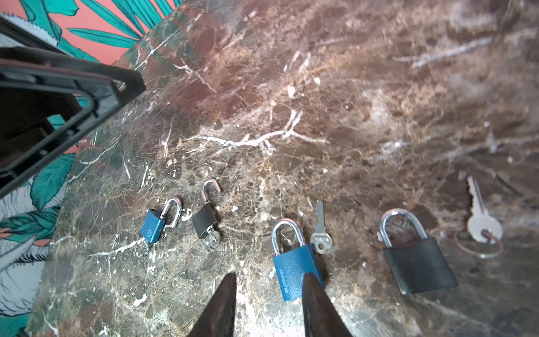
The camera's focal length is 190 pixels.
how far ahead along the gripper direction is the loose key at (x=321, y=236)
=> 6.5 centimeters
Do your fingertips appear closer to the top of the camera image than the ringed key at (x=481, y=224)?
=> no
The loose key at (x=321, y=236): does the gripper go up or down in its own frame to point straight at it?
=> down
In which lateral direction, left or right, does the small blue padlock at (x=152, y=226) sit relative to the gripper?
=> left
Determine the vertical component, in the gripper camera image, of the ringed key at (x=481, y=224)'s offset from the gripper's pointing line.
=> up by 0.8 centimeters
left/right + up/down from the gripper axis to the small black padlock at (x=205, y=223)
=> left by 7.1 centimeters; down by 6.3 centimeters
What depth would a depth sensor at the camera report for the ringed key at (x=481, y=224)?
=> 11.9 centimeters
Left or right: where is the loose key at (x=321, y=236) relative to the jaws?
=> right
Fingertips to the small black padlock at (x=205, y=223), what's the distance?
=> 15.0 centimeters
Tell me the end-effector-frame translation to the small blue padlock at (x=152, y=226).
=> left by 16.5 centimeters; down by 9.9 centimeters; forward by 15.5 centimeters
